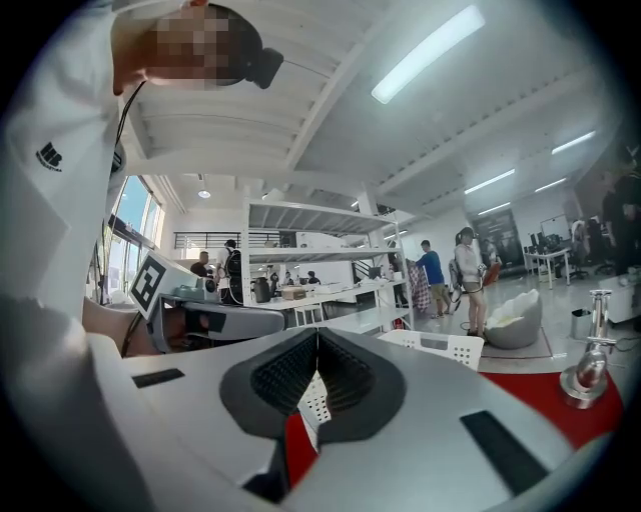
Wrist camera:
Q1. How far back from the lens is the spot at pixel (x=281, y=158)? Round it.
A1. Roughly 204 centimetres.

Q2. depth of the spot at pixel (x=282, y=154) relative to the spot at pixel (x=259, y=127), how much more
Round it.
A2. Roughly 52 centimetres.

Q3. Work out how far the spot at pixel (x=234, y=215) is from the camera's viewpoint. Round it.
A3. Roughly 697 centimetres.

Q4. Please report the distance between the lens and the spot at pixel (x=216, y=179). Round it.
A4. Roughly 485 centimetres.

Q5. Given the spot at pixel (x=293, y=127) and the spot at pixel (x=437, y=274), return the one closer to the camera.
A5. The spot at pixel (x=293, y=127).

